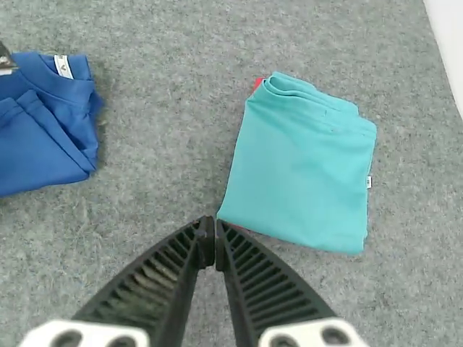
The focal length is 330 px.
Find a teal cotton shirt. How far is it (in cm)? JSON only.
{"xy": [296, 187], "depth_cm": 31.7}
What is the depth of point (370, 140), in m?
0.34
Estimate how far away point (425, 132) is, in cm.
42.9
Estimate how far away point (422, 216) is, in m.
0.39
